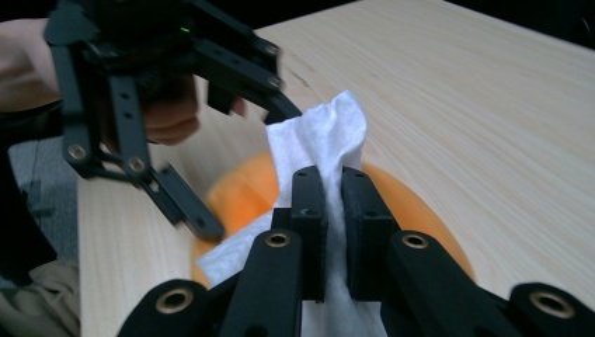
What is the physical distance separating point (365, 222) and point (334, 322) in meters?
0.027

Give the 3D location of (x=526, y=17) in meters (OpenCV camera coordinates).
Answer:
(0.972, -0.638, 1.282)

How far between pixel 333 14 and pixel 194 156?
0.377 meters

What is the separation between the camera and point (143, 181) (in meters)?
0.134

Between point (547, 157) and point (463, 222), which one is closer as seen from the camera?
point (463, 222)

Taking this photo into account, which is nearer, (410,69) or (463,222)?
(463,222)

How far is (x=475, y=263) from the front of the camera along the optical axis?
20.5cm

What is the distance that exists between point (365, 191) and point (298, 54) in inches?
15.17

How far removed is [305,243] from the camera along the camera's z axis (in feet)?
0.243

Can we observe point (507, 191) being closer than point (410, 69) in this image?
Yes

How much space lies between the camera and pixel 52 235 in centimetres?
106.3

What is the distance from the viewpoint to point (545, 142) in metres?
0.278

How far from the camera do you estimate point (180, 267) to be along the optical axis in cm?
21.7

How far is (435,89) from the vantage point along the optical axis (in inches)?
13.74

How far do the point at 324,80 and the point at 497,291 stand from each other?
27.9 cm

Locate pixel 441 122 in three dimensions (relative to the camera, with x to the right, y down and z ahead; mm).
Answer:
(145, -46, 307)

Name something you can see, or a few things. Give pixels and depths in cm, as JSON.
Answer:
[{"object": "white wipe", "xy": [319, 148], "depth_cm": 12.3}]

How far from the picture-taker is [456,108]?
0.321 m
